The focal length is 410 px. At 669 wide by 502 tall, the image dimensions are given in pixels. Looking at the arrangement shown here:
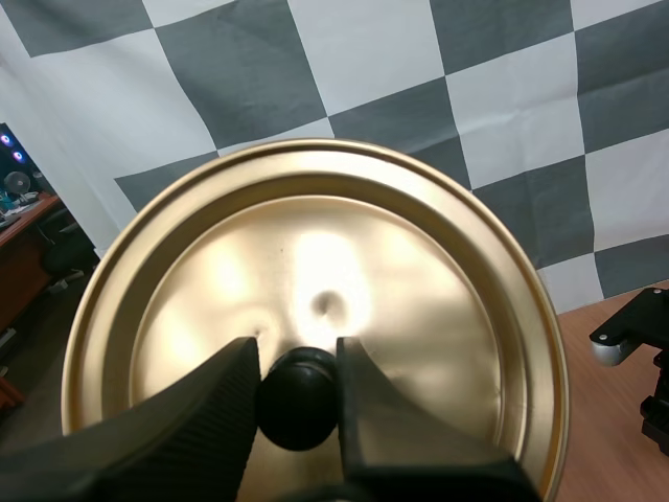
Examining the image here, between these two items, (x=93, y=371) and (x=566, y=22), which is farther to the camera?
(x=566, y=22)

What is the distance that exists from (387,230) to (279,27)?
1.391 feet

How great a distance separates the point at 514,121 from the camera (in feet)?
1.750

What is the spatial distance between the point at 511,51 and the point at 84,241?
9.095 ft

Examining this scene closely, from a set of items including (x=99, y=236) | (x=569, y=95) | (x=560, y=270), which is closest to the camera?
(x=569, y=95)

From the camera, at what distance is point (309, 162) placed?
0.500 feet

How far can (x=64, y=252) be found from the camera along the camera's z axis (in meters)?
2.558

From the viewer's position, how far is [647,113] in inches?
20.35

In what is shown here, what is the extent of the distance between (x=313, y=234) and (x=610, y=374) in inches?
21.21

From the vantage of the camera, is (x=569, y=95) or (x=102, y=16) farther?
(x=569, y=95)

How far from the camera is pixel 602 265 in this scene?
611mm

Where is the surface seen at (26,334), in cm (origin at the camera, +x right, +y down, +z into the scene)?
(-222.9, 59.6, 284.5)

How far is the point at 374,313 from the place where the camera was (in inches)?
5.95

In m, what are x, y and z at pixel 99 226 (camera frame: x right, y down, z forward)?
(-0.336, -0.033, 0.560)

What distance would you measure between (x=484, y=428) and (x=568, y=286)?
1.867 ft

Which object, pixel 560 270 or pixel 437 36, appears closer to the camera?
pixel 437 36

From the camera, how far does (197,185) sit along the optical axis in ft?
0.506

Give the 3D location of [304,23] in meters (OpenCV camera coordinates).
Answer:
(-0.044, -0.269, 0.479)

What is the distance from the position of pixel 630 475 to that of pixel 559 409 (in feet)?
1.359

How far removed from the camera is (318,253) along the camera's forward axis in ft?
0.508

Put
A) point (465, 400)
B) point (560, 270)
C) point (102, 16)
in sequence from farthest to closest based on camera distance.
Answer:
point (560, 270)
point (102, 16)
point (465, 400)

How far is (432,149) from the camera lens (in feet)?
1.788
